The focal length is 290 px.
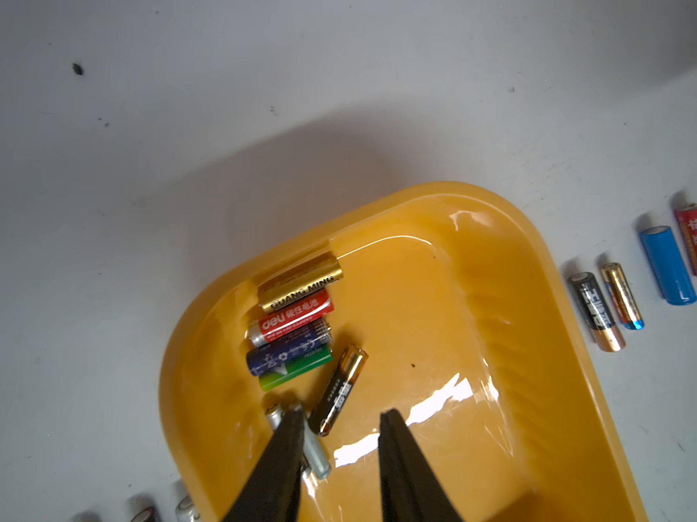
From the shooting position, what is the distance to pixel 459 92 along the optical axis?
0.18m

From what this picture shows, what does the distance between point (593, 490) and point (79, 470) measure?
280mm

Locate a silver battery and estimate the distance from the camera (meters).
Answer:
(317, 456), 0.172 meters

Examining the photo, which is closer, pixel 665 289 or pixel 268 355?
pixel 268 355

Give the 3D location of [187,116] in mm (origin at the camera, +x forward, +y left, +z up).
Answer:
(166, 93, 78)

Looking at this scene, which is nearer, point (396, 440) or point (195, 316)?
point (396, 440)

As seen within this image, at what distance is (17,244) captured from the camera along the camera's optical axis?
0.16 m

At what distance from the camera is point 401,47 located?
17.6 cm

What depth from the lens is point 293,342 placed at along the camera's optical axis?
0.536 ft

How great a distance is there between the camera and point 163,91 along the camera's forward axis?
16.4 centimetres

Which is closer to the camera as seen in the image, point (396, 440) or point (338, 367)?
point (396, 440)

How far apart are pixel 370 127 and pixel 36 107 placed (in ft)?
0.61

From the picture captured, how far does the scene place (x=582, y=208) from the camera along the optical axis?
194 millimetres

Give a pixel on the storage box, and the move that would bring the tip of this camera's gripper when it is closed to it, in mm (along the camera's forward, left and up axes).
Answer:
(495,361), offset (87, -92, -9)

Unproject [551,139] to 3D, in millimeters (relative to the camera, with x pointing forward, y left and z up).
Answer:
(189, -130, 73)

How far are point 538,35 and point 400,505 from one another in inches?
9.65

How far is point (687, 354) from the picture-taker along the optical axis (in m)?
0.21

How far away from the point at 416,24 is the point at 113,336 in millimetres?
249

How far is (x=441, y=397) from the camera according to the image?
0.609ft
